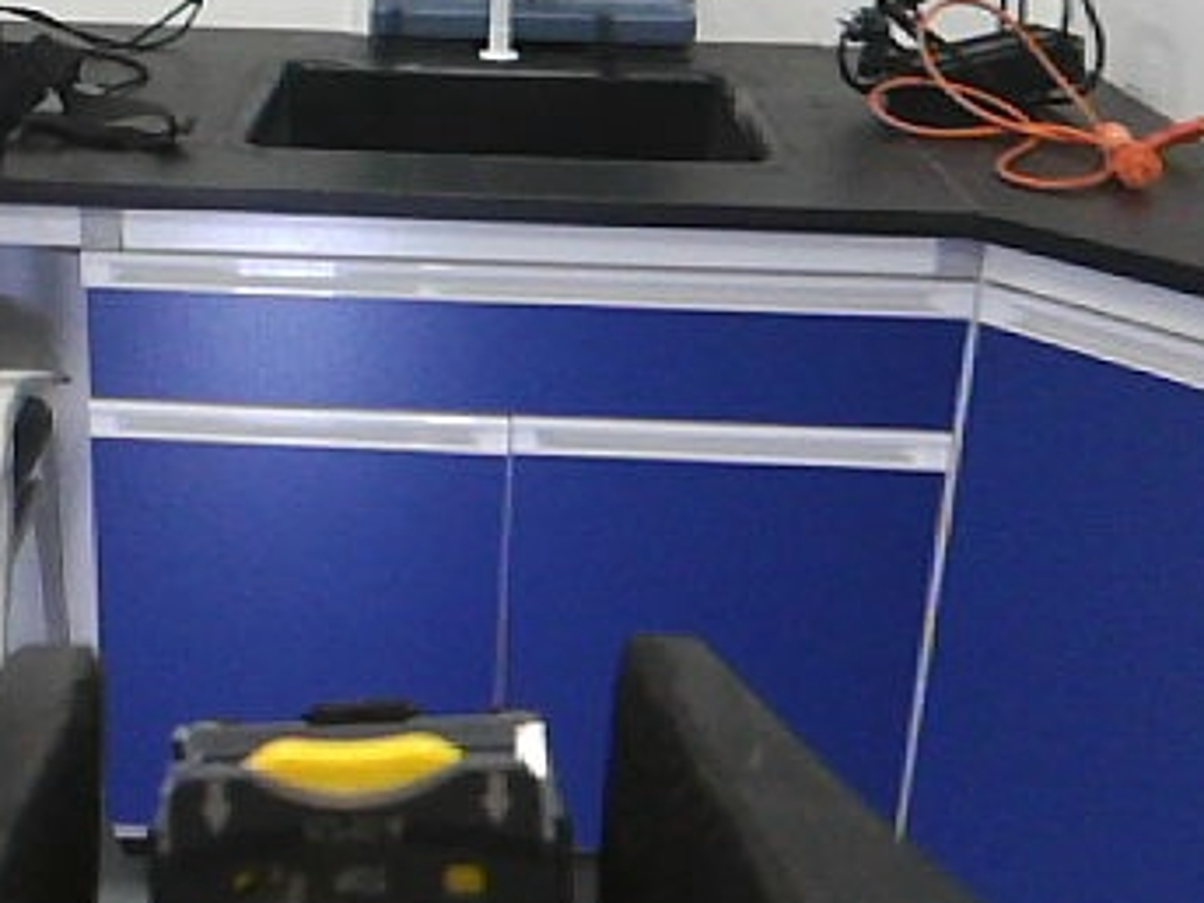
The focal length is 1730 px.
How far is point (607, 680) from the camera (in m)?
1.683
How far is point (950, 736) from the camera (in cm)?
164.3
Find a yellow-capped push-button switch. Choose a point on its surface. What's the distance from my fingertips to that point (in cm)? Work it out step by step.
Where the fingertips would meet: at (352, 771), depth ≈ 12.0 cm
Yellow-capped push-button switch: at (376, 764), depth ≈ 10.5 cm
Ahead = object depth - fingertip depth = 10.5 - 12.0 = -1.5 cm
Right of the fingertips ≈ 0.1 cm
Down from the fingertips ≈ -0.4 cm
Straight-line distance = √(ahead² + right² + down²) = √((-1.5)² + 0.1² + (-0.4)²) = 1.6 cm
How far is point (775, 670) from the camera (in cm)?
166.7
